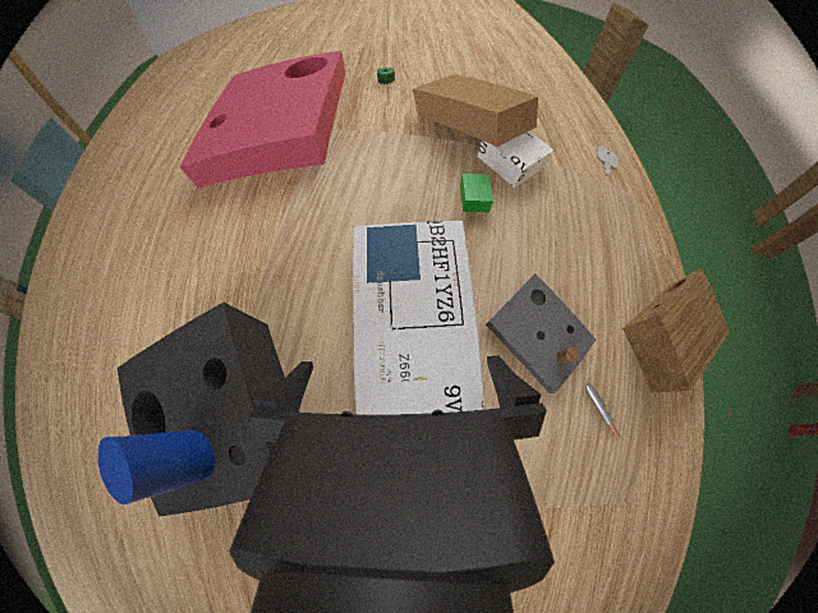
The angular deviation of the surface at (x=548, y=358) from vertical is 90°.
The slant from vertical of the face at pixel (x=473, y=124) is 0°.
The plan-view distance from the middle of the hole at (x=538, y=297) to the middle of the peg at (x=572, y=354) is 4.7 centimeters.
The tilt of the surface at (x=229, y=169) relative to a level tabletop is 90°.
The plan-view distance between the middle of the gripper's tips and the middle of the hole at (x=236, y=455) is 10.2 centimeters.
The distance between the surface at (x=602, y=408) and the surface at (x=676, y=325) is 8.5 centimeters.
